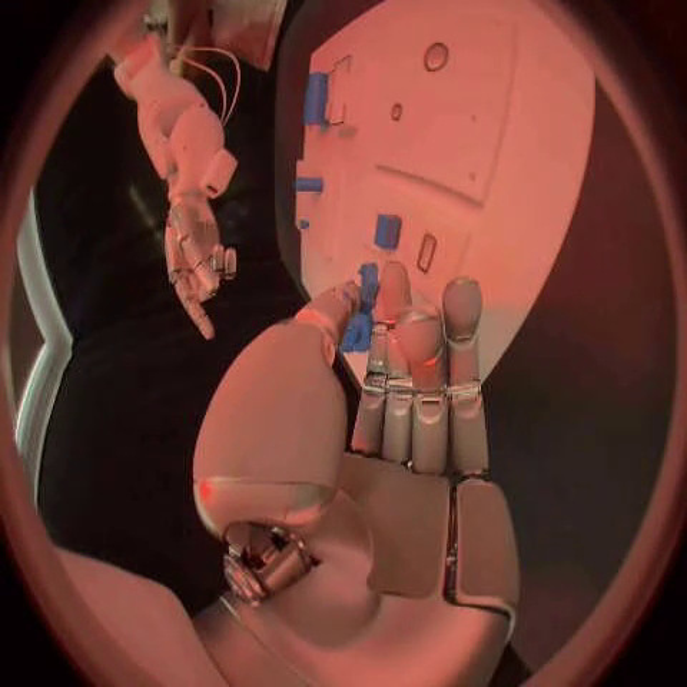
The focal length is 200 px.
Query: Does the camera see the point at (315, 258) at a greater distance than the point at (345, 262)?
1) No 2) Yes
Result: 2) Yes
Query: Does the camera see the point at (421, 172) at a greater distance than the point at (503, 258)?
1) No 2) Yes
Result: 2) Yes
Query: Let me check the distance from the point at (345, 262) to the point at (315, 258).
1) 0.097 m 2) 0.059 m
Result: 1) 0.097 m
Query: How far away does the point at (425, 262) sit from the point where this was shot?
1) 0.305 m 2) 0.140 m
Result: 2) 0.140 m
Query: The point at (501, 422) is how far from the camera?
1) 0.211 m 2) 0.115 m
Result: 2) 0.115 m
